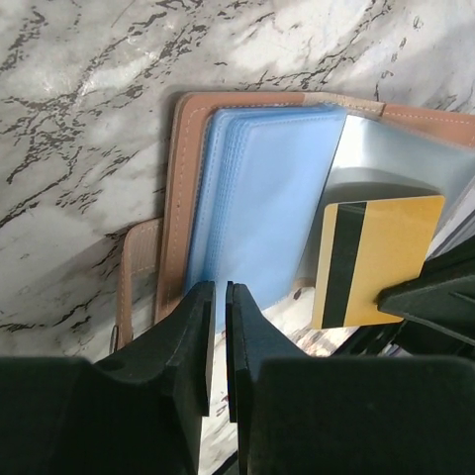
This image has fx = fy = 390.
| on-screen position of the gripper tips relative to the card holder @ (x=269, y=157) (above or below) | below |
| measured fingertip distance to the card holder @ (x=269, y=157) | 53 mm |
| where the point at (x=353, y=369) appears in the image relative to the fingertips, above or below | below |
